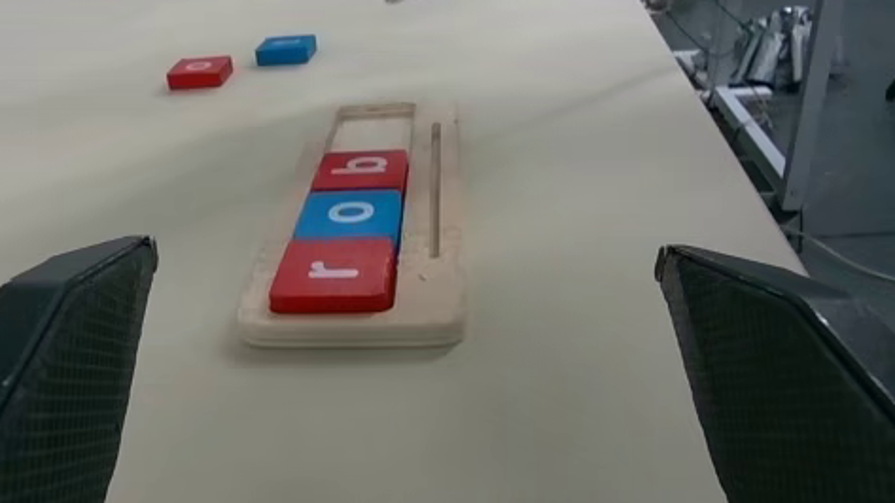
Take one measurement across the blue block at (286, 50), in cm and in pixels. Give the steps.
True span ≈ 3.5 cm
Endpoints: (255, 52), (314, 49)
Apparent span = sqrt((314 - 255)^2 + (52 - 49)^2) = 59 px
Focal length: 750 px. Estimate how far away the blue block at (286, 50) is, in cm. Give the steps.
Distance from the camera = focal length * true span / apparent span = 750 * 3.5 / 59 = 44.5 cm
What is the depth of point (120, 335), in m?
0.09
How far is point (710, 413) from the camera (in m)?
0.09
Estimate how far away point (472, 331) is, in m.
0.20
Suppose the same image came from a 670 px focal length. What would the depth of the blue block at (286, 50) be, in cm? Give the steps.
Distance from the camera = focal length * true span / apparent span = 670 * 3.5 / 59 = 39.7 cm
